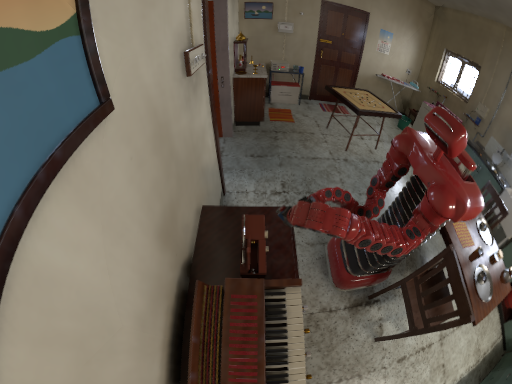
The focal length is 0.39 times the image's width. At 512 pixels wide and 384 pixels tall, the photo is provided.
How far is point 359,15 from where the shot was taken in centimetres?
220.1

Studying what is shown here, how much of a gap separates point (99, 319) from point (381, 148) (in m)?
3.454

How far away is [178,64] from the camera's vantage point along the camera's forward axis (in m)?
0.635

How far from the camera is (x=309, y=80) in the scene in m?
3.352

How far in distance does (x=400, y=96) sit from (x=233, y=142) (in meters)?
3.997

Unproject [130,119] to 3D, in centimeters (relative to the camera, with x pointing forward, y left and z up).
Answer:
(39.9, 31.0, 17.9)

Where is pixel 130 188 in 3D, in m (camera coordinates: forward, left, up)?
(0.426, 0.312, 0.009)

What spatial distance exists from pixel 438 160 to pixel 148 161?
1.086 metres

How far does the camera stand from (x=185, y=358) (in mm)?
582

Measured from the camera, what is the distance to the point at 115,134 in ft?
1.143

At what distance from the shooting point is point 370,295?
125.8 centimetres

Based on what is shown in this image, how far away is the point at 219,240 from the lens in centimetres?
97.2

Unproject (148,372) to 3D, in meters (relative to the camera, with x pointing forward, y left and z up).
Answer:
(0.348, 0.317, -0.533)

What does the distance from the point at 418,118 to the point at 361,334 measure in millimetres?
3743

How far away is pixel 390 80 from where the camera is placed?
2.801m

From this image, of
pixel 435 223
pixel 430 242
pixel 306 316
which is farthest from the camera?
pixel 430 242

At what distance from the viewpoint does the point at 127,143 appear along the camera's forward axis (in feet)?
1.313

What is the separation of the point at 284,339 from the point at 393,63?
4.756 metres

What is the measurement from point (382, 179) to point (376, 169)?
5.575 ft

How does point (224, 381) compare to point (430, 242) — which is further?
point (430, 242)

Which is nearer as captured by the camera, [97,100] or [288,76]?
[97,100]

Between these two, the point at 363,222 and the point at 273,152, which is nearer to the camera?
the point at 363,222

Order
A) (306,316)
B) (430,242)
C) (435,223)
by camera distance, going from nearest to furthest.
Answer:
(435,223) → (306,316) → (430,242)
